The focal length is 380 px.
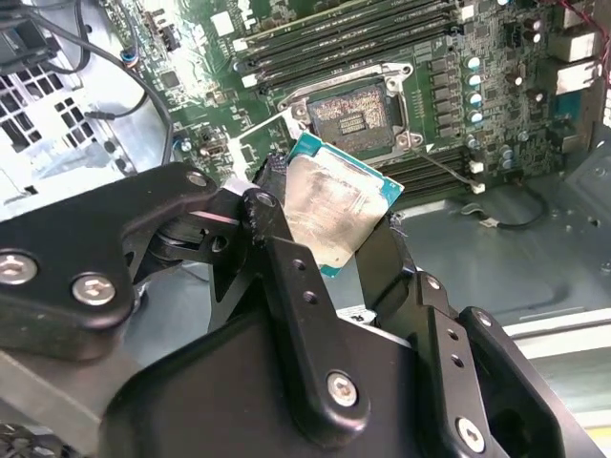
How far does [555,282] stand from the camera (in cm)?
23.7

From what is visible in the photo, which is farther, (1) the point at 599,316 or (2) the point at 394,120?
(2) the point at 394,120

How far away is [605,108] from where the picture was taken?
0.248 m

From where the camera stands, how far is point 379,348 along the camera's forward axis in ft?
0.281

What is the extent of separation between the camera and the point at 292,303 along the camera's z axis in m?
0.075

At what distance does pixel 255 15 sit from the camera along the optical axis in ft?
0.836

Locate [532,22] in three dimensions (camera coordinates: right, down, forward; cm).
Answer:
(14.9, -13.4, 24.4)

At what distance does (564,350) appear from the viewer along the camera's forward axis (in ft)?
0.726

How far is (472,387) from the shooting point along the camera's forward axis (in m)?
0.079

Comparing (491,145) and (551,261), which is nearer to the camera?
(551,261)

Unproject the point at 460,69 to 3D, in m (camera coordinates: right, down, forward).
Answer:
(0.113, -0.114, 0.271)

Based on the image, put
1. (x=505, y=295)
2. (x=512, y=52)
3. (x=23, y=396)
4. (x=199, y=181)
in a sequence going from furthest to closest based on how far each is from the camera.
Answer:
1. (x=512, y=52)
2. (x=505, y=295)
3. (x=199, y=181)
4. (x=23, y=396)

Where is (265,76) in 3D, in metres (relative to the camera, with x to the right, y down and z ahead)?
(-0.027, -0.109, 0.274)

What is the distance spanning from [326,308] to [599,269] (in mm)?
235

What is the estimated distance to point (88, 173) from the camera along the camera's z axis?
0.235 m

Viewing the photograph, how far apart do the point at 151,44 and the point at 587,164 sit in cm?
31.6

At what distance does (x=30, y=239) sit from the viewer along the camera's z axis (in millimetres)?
62

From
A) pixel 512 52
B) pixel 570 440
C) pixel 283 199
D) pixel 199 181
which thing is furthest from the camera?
pixel 512 52

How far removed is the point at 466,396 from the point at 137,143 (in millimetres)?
323

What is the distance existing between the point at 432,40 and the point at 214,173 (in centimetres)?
19.7

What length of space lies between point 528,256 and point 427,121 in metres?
0.123

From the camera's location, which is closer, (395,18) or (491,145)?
(395,18)

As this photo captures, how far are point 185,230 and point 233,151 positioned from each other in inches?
8.78
